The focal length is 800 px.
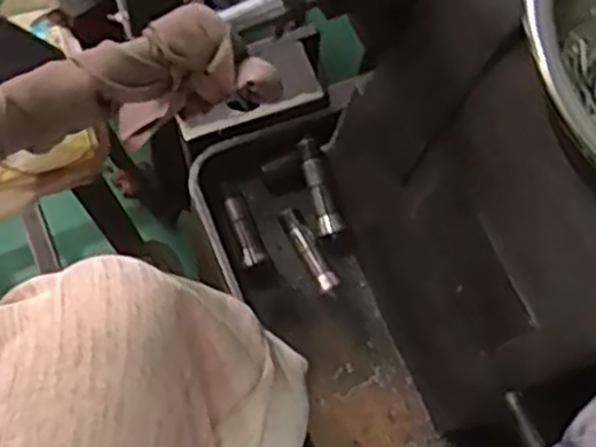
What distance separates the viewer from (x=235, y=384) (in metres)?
0.403

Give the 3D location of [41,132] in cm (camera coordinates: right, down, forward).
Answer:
(-12.9, -4.6, 40.3)

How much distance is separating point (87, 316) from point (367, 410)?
28.6 centimetres

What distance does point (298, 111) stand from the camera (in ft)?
2.057

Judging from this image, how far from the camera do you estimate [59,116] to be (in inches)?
15.74

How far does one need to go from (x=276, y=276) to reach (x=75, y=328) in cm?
27.2

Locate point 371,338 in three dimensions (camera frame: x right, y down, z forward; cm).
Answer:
(5.5, 8.6, 59.3)

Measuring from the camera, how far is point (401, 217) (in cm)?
52.9

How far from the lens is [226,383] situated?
15.78 inches

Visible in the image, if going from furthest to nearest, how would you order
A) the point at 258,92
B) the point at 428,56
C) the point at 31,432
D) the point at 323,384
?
the point at 323,384 → the point at 428,56 → the point at 258,92 → the point at 31,432

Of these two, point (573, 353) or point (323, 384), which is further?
point (323, 384)

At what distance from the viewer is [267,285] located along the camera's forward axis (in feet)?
1.957

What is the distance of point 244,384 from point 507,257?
15.3cm

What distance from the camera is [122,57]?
395mm

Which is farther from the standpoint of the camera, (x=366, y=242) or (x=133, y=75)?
(x=366, y=242)

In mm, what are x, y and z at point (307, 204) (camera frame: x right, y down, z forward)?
(7, -14, 629)

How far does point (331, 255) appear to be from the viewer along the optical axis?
0.613 metres

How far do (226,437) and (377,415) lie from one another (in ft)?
0.638

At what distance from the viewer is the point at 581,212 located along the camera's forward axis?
0.366 m

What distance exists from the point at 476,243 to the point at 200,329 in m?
0.167

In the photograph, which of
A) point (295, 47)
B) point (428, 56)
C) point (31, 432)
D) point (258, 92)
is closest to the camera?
point (31, 432)

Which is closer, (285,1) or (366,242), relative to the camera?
(285,1)

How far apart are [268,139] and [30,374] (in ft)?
1.068
